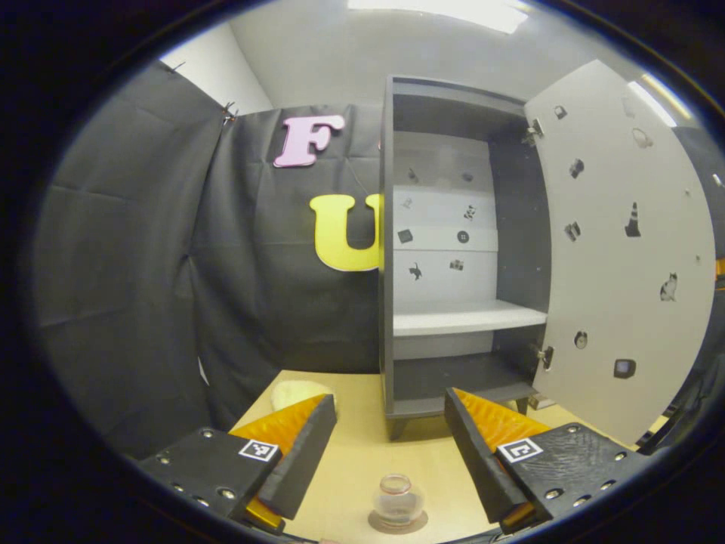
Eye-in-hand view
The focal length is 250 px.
the point at x=461, y=312 camera range = 0.515 m
the point at x=360, y=309 camera range = 0.820 m
the point at x=406, y=190 camera range = 0.688 m
the point at x=442, y=404 camera range = 0.421 m
the point at x=532, y=236 camera range = 0.473 m
